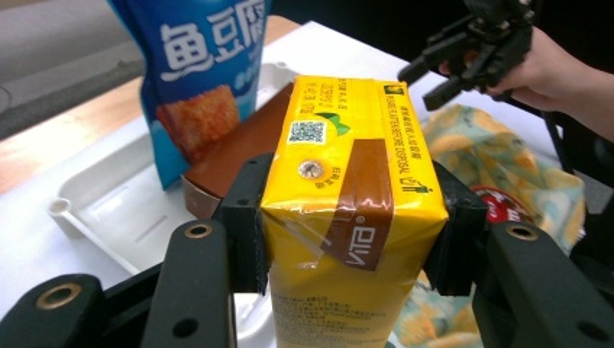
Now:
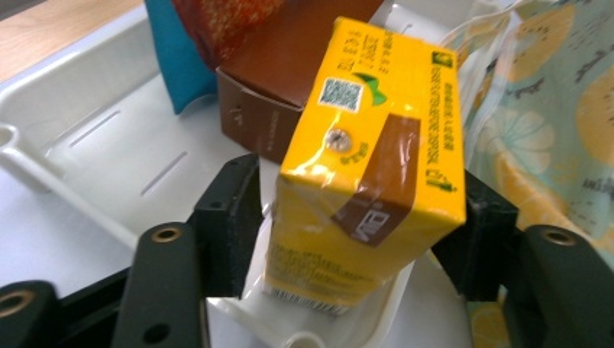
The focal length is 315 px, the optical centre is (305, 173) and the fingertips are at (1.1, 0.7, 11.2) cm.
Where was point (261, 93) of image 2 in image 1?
[206, 192]
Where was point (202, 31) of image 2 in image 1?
[183, 143]
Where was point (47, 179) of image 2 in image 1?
[84, 229]
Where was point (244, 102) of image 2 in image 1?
[196, 195]
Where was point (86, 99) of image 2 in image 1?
[107, 179]
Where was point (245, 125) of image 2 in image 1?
[198, 207]
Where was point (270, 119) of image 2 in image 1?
[211, 206]
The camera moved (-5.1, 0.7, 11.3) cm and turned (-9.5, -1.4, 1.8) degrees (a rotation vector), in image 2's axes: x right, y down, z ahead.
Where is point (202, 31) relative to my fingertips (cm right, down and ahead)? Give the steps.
Match in image 1: (183, 143)
Lens distortion: small
With the camera's turn undone = (183, 143) rotated by (9.5, 1.4, -1.8) degrees = (187, 93)
Shift in y = 93 − 31 = 62 px
Pixels from centre = 93 − 173 = -80 px
Depth = (focal length × move down − pixels from centre × move ahead) ÷ shift = (315 × 0.7 − (-80) × 11.3) ÷ 62 = (220.5 − (-904)) ÷ 62 = 1124.5 ÷ 62 = 18.1 cm
Right of the camera = (x − centre x) × depth ÷ focal length = (202 − 305) × 18.1 ÷ 315 = -5.9 cm
Down from the camera = (y − centre y) × depth ÷ focal length = (31 − 173) × 18.1 ÷ 315 = -8.2 cm
From the fingertips = (right, down, depth) − fingertips = (-5.9, -8.2, 18.1) − (1.1, 0.7, 11.2) = (-7.0, -8.9, 6.9) cm
Between the fingers? no
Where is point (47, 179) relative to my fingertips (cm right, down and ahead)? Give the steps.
Match in image 1: (84, 229)
Lens distortion: small
With the camera's turn undone = (84, 229) rotated by (9.5, 1.4, -1.8) degrees = (100, 182)
Shift in x = 100 − 47 = 53 px
Pixels from centre = 100 − 305 = -205 px
Depth = (focal length × move right − pixels from centre × move ahead) ÷ shift = (315 × (-5.1) − (-205) × 11.3) ÷ 53 = (-1606.5 − (-2316.5)) ÷ 53 = 710 ÷ 53 = 13.4 cm
Right of the camera = (x − centre x) × depth ÷ focal length = (47 − 305) × 13.4 ÷ 315 = -11.0 cm
Down from the camera = (y − centre y) × depth ÷ focal length = (179 − 173) × 13.4 ÷ 315 = 0.3 cm
From the fingertips = (right, down, depth) − fingertips = (-11.0, 0.3, 13.4) − (1.1, 0.7, 11.2) = (-12.1, -0.4, 2.2) cm
Between the fingers? no
